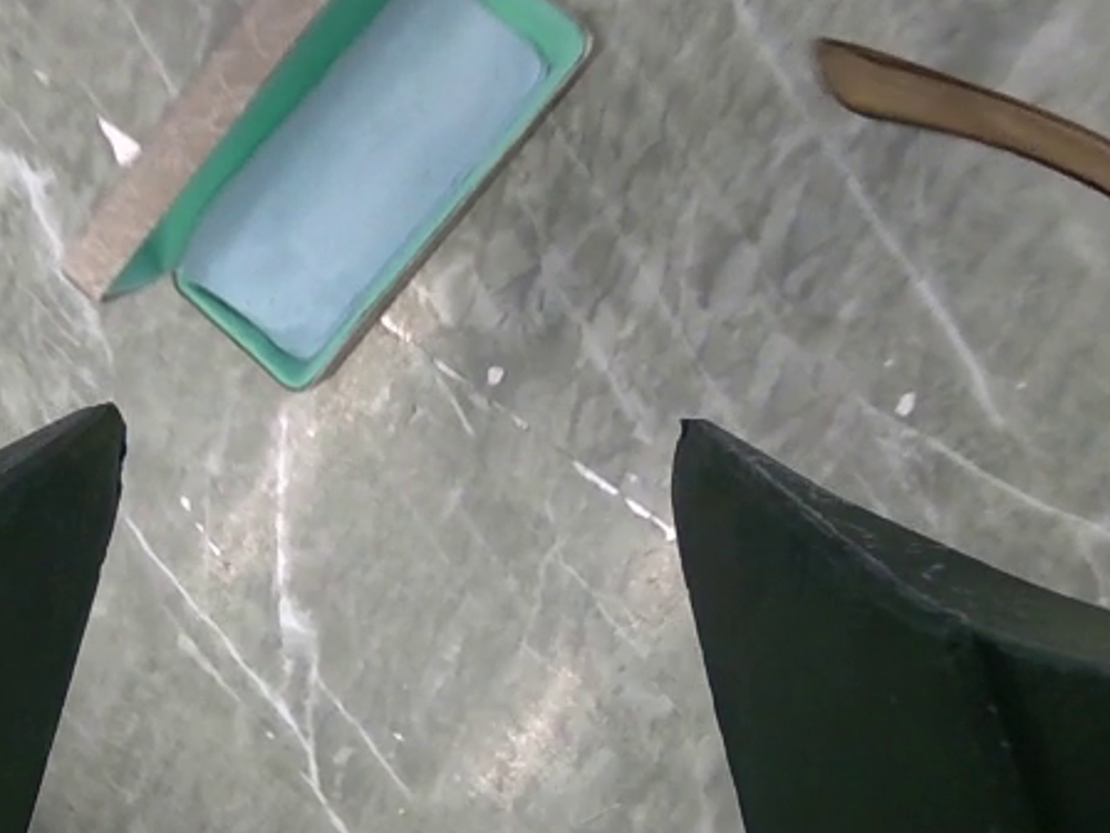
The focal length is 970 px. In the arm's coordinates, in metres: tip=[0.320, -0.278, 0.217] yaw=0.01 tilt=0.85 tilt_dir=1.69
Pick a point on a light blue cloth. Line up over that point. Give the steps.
Light blue cloth: at (301, 236)
Where the gripper would land: (489, 347)
Error right in the image ≈ -0.067 m
Error up in the image ≈ 0.040 m
Image right, in the arm's axes = (cos(yaw), sin(yaw)) = (cos(0.01), sin(0.01)) = (1.000, 0.010)
Image up, in the arm's axes = (-sin(yaw), cos(yaw)) = (-0.010, 1.000)
Move = error right × image right + error up × image up = -0.067 × (1.000, 0.010) + 0.040 × (-0.010, 1.000) = (-0.067, 0.039) m
New position = tip + move = (0.320, -0.278) + (-0.067, 0.039) = (0.253, -0.239) m
Length of the move = √((-0.067)² + 0.039²) = 0.078 m
Already lined up (within 0.02 m)? 0.078 ≥ 0.02, so no
